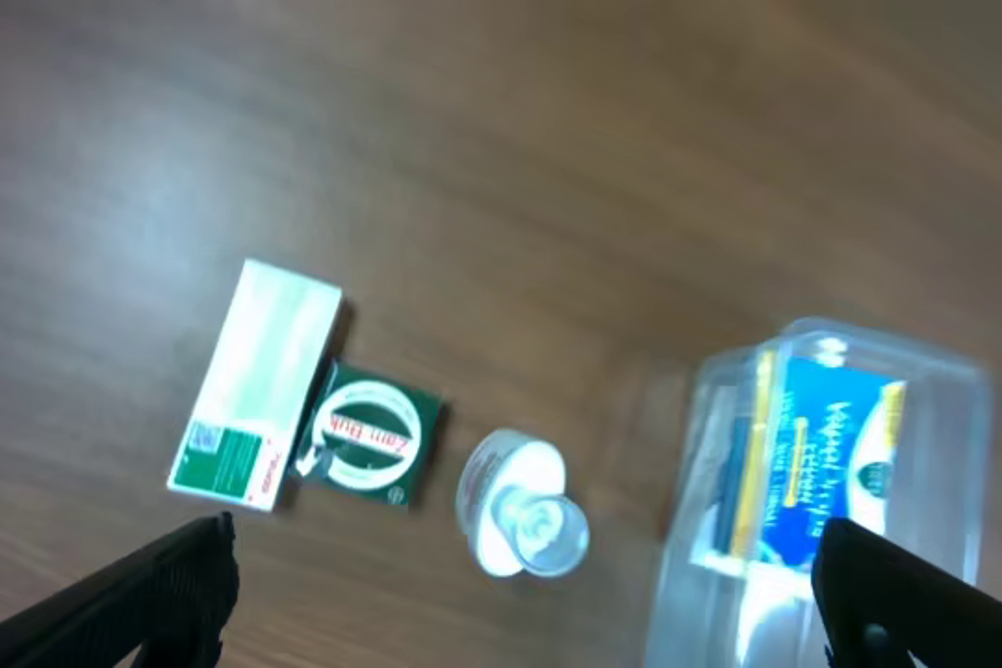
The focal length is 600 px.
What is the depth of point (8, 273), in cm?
30.7
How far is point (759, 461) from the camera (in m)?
0.31
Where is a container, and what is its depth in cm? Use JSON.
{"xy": [837, 427], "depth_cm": 31.6}
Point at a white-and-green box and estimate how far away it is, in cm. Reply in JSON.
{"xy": [244, 420], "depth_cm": 30.3}
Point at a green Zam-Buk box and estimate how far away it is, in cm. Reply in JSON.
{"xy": [368, 435], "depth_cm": 31.8}
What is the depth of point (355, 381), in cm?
31.9
